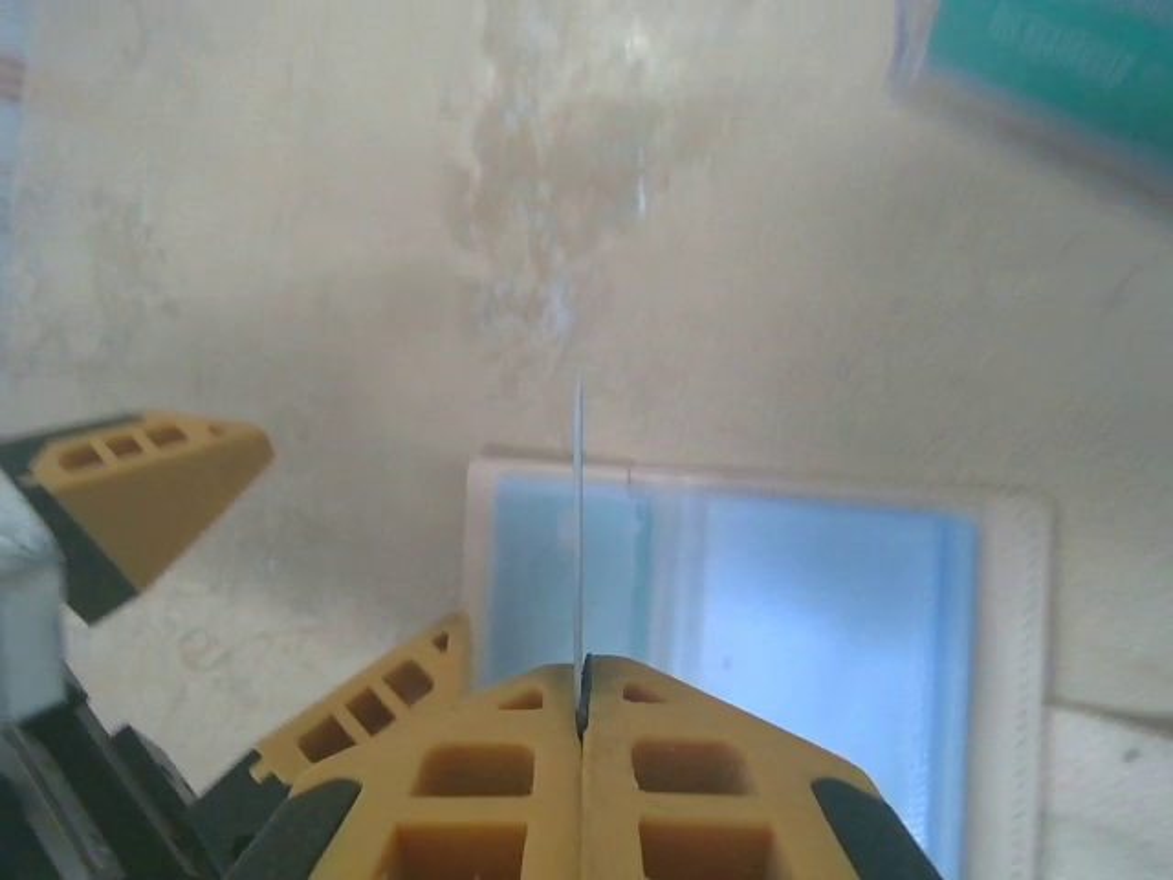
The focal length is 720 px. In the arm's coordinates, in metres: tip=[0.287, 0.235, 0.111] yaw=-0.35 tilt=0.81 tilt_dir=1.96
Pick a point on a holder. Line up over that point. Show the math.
Holder: at (807, 607)
Where the gripper would land: (823, 608)
Error right in the picture ≈ -0.004 m
Error up in the picture ≈ 0.000 m
Picture right, in the arm's axes = (cos(yaw), sin(yaw)) = (cos(-0.35), sin(-0.35)) = (0.939, -0.343)
Picture up, in the arm's axes = (-sin(yaw), cos(yaw)) = (0.343, 0.939)
Move = error right × picture right + error up × picture up = -0.004 × (0.939, -0.343) + 0.000 × (0.343, 0.939) = (-0.004, 0.001) m
Target = tip + move = (0.287, 0.235) + (-0.004, 0.001) = (0.283, 0.236) m
Length of the move = √((-0.004)² + 0.001²) = 0.004 m
Already lined up (within 0.02 m)? 0.004 < 0.02, so yes
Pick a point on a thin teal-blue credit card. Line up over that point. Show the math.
Thin teal-blue credit card: at (1045, 70)
Where the gripper would land: (823, 608)
Error right in the picture ≈ 0.052 m
Error up in the picture ≈ 0.109 m
Picture right, in the arm's axes = (cos(yaw), sin(yaw)) = (cos(-0.35), sin(-0.35)) = (0.939, -0.343)
Picture up, in the arm's axes = (-sin(yaw), cos(yaw)) = (0.343, 0.939)
Move = error right × picture right + error up × picture up = 0.052 × (0.939, -0.343) + 0.109 × (0.343, 0.939) = (0.086, 0.085) m
Target = tip + move = (0.287, 0.235) + (0.086, 0.085) = (0.373, 0.320) m
Length of the move = √(0.086² + 0.085²) = 0.121 m
Already lined up (within 0.02 m)? 0.121 ≥ 0.02, so no
